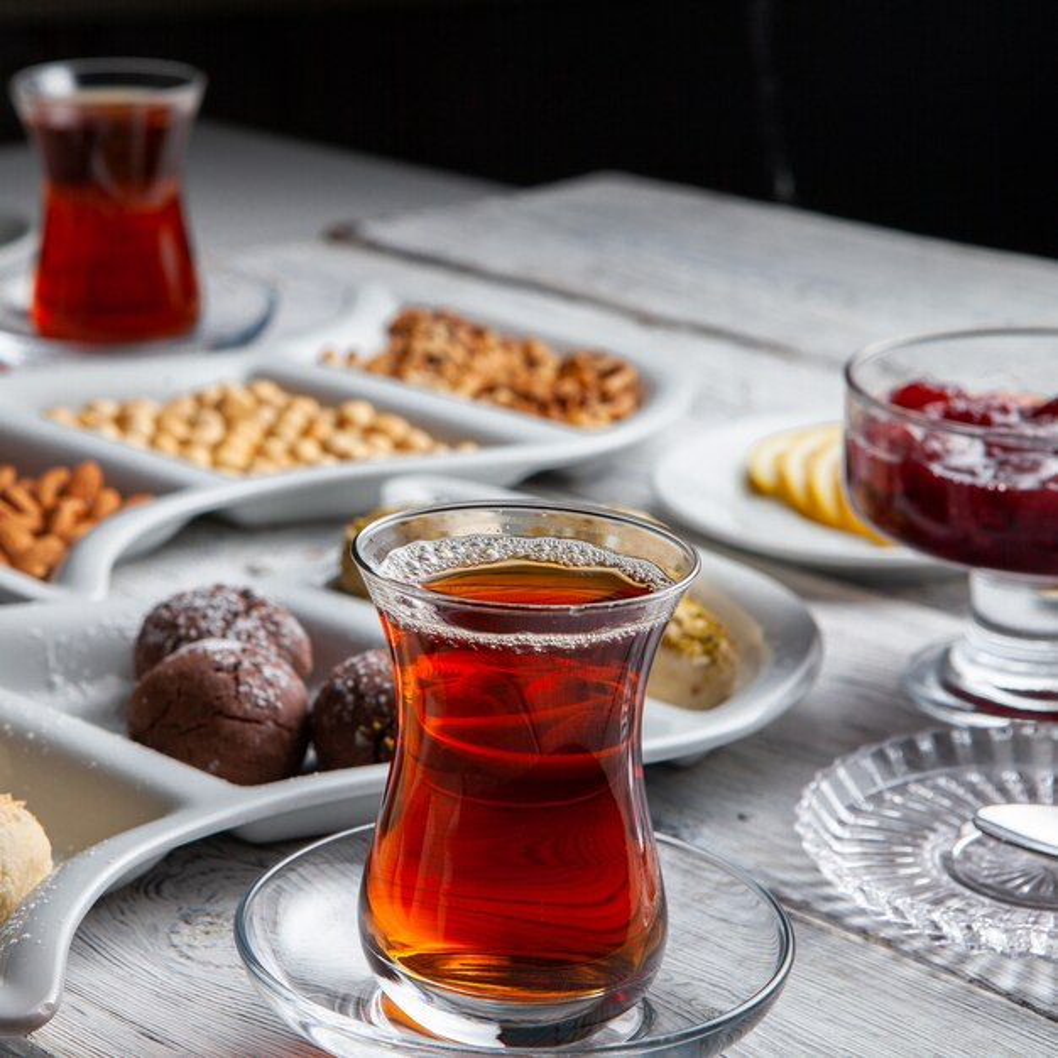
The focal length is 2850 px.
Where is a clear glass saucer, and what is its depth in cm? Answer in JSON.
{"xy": [935, 835], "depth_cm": 56.1}
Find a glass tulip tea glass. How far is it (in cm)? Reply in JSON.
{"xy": [516, 768], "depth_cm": 47.4}
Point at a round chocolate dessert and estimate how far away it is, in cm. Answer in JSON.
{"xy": [223, 712], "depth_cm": 56.2}
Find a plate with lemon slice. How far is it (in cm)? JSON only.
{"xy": [779, 494], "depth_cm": 73.9}
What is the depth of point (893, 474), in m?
0.623
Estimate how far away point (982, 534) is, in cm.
61.1
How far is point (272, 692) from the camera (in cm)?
56.7
